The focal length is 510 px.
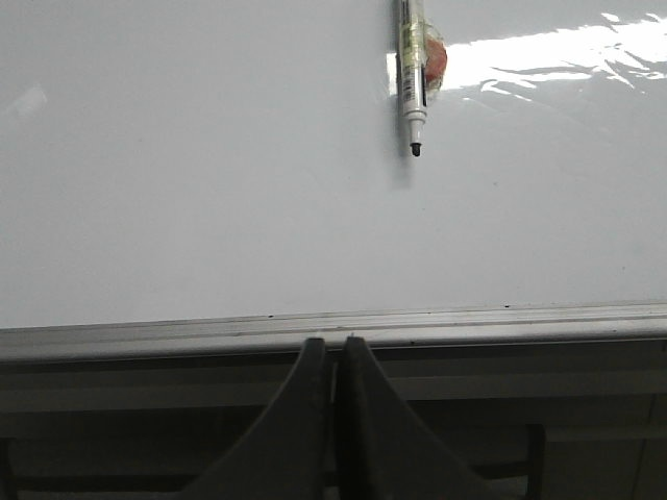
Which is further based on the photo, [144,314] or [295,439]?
[144,314]

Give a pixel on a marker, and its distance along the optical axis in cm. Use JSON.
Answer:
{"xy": [414, 78], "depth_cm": 31.1}

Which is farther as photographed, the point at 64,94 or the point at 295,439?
the point at 64,94

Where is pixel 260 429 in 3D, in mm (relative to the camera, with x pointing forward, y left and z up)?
(76, 11, -30)

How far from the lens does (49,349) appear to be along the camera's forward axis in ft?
0.996

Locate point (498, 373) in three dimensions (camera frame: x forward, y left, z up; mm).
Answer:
(311, -99, -87)

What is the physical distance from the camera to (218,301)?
1.010 ft

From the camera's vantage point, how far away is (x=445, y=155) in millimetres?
322

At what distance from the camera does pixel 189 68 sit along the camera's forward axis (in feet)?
1.134

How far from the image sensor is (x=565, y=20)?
0.340 meters

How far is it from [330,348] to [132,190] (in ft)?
0.858

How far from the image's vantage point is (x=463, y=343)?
292 millimetres

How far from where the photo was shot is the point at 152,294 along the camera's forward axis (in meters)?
0.311

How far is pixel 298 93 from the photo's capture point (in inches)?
13.31

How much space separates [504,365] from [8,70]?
0.375m

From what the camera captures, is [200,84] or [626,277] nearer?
[626,277]

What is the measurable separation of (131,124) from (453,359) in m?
0.252

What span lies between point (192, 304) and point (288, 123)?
12.9 cm
